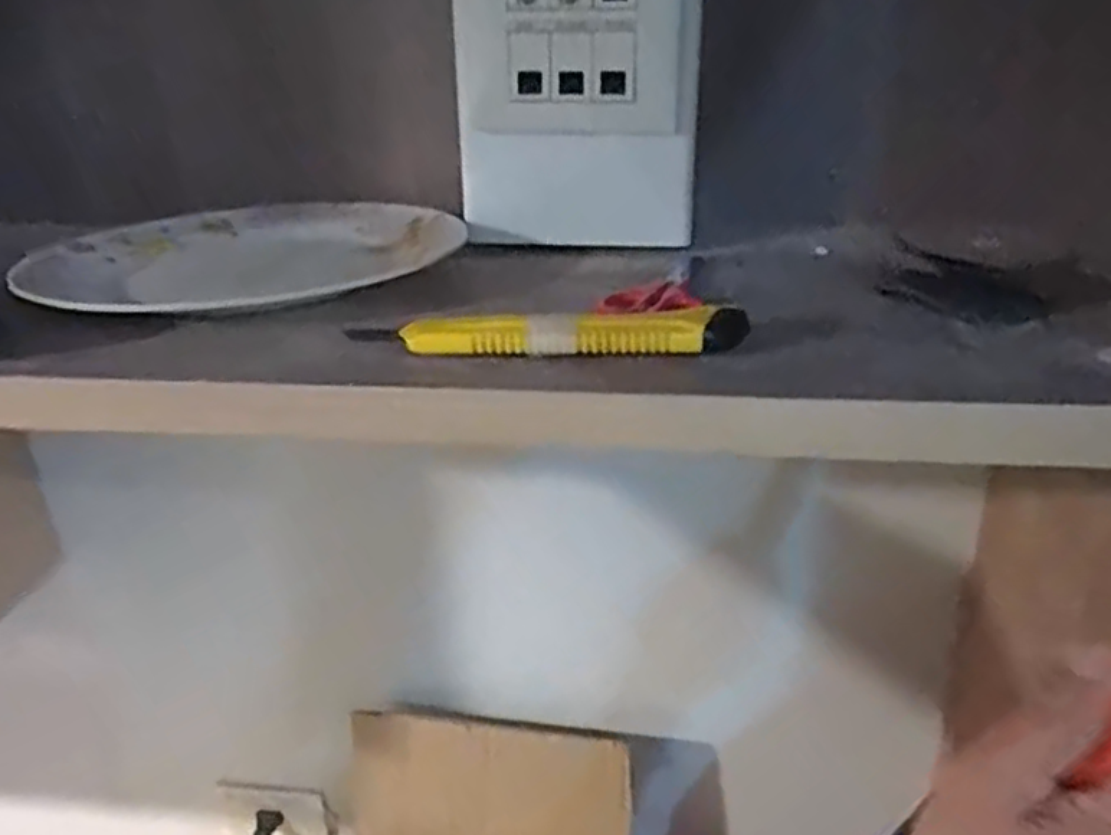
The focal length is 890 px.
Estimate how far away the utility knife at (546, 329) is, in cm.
37.2
